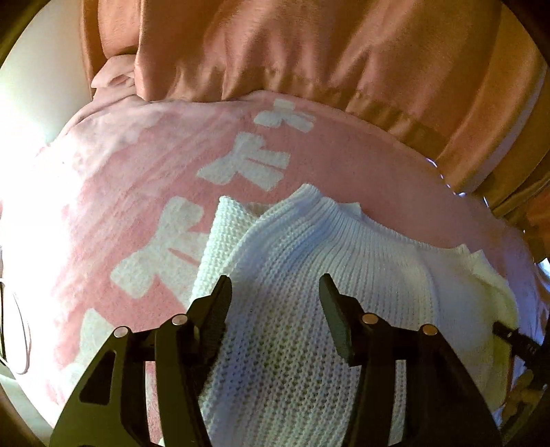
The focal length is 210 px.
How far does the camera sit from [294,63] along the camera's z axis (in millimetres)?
255

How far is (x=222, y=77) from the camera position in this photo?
28.2cm

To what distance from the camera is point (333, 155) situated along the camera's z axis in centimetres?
28.1

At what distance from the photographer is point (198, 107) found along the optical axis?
0.29m

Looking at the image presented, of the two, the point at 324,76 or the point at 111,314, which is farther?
the point at 324,76

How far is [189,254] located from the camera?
0.17 metres

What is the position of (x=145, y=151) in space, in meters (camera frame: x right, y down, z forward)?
(-0.171, -0.096, 0.226)

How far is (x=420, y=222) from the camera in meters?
0.24

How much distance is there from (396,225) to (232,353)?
23.0 centimetres

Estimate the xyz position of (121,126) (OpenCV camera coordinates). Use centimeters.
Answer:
(-24.8, -15.6, 24.4)

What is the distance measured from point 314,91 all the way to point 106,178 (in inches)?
13.47

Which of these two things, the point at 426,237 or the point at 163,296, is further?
the point at 426,237

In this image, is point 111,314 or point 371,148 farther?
point 371,148

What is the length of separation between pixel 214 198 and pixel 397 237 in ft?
0.67

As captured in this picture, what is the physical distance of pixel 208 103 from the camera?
11.87 inches

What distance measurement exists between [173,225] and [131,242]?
46 mm

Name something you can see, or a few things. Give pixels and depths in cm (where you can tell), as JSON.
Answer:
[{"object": "knit", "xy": [227, 227], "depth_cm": 15.8}, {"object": "white knitted sweater", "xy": [309, 275]}, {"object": "pink blanket", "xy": [120, 179], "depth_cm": 19.7}]

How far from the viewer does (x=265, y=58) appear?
24.9 centimetres
